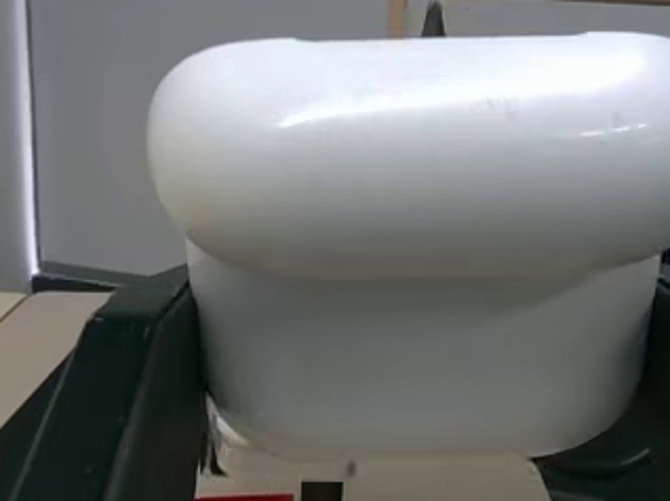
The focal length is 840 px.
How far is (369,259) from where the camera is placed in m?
0.074

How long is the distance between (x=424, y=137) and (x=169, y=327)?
3.2cm

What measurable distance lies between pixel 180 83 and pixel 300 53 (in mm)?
11

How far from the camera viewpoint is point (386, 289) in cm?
8.2

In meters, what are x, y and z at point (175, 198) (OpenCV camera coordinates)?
(-0.014, -0.005, 0.076)

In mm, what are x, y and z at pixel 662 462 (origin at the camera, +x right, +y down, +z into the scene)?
(34, 22, 87)

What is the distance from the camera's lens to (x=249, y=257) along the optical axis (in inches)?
2.99

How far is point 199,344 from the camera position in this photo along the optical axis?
3.66 inches

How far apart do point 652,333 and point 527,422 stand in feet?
0.055

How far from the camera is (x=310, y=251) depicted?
0.073 meters

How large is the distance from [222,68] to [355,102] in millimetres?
13

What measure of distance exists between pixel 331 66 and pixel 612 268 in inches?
1.32

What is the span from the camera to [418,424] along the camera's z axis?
0.293 feet

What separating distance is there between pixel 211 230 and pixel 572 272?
3.4cm

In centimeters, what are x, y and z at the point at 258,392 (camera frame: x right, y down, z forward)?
(-0.8, 1.5, 8.8)

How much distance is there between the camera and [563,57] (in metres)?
0.074

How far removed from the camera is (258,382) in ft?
0.287

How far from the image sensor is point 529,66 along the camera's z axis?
74mm
